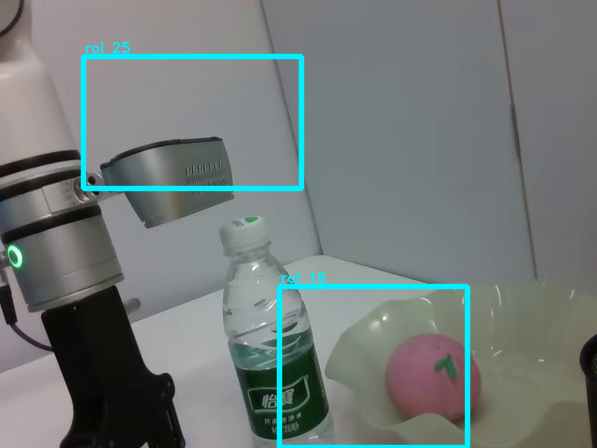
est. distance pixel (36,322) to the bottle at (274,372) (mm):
505
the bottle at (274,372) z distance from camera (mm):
384
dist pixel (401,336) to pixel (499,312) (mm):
86
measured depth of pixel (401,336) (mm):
487
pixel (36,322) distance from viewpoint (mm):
759
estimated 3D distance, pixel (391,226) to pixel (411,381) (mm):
338
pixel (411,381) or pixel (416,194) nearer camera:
pixel (411,381)
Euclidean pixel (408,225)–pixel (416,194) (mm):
48
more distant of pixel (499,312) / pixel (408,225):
pixel (408,225)
